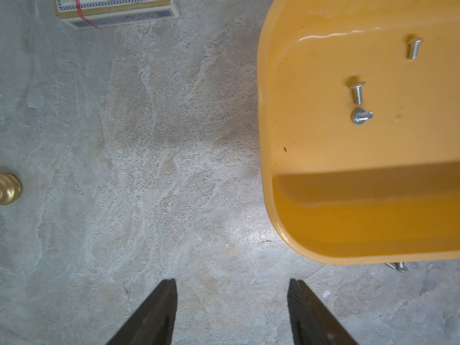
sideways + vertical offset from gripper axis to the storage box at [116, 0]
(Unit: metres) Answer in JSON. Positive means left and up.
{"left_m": 0.084, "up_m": 0.124}

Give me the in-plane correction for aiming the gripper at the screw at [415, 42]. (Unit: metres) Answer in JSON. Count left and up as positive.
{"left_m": -0.137, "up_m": 0.099}

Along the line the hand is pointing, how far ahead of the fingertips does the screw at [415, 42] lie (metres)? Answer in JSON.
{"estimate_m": 0.116}

